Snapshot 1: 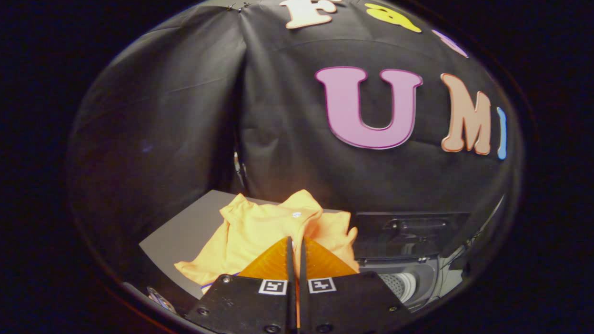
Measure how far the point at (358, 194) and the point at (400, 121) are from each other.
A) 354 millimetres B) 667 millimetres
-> A)
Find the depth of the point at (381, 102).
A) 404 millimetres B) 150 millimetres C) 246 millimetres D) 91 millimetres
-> A)
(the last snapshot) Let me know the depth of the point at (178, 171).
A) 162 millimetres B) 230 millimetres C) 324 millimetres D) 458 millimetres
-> D)
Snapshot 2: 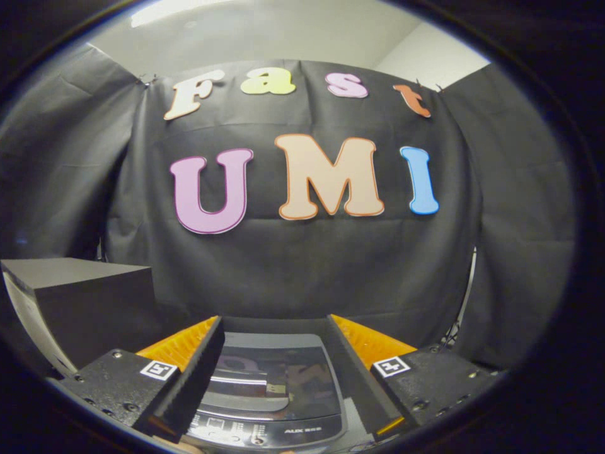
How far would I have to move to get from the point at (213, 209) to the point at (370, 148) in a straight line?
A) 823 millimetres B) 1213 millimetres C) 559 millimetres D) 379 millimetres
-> C)
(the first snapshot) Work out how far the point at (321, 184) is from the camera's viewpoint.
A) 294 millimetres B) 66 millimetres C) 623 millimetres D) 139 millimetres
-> C)
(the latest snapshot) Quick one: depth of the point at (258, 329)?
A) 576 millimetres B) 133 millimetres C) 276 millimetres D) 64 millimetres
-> A)
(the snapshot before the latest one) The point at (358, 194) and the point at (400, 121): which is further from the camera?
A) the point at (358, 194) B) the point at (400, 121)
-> A)
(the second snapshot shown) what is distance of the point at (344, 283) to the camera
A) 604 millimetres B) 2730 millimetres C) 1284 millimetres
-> A)
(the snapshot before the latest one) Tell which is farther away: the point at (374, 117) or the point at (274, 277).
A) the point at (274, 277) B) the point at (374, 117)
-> B)
